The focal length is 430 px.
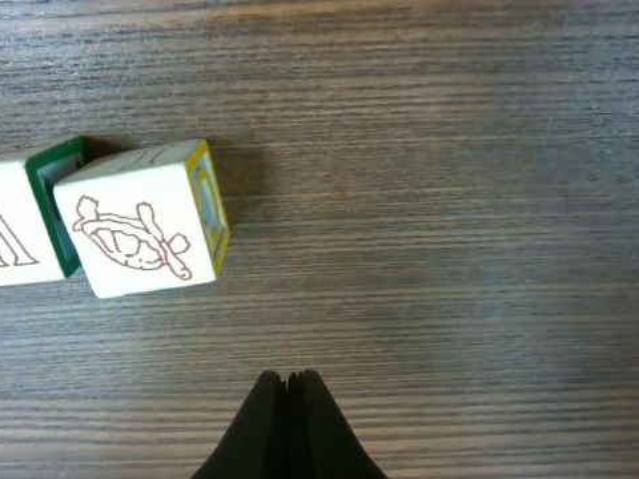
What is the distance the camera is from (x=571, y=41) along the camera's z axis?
0.113m

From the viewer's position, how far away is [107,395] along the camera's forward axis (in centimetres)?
15.2

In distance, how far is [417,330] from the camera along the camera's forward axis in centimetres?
14.8

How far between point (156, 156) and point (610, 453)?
0.204 metres

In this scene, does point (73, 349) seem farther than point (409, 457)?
No

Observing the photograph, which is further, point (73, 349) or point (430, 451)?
point (430, 451)

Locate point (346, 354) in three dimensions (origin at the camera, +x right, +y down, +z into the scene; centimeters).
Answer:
(0.9, 4.0, 15.0)

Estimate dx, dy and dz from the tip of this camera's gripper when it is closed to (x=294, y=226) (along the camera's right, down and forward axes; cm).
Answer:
(-0.1, -3.8, 3.4)

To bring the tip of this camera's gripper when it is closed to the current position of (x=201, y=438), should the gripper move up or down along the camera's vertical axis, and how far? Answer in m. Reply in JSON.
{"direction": "down", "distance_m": 0.043}

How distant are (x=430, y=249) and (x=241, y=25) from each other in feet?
0.270

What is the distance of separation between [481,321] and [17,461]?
0.185m

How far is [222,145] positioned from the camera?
4.61 inches

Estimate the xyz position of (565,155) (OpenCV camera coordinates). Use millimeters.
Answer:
(69, -24, 125)

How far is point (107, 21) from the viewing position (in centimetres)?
10.2

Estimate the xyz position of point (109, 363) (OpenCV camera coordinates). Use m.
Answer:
(-0.073, 0.044, 0.146)

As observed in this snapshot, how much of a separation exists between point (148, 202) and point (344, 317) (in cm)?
7.6

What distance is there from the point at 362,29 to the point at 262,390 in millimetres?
88

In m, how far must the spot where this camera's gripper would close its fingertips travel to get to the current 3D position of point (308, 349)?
0.054

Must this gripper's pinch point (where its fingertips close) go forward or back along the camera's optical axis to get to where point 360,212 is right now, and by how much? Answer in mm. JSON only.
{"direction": "forward", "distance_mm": 33}

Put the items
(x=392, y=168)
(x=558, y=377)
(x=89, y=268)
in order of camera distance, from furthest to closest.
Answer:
(x=558, y=377), (x=392, y=168), (x=89, y=268)

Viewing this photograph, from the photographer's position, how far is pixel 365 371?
0.154m

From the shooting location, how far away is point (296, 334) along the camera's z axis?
14.5 cm

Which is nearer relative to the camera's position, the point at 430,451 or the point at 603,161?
the point at 603,161

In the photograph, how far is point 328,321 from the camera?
0.144 meters

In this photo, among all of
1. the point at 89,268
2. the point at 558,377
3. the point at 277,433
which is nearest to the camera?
the point at 277,433

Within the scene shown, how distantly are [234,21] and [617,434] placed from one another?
0.661 feet

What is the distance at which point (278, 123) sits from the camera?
0.380 feet
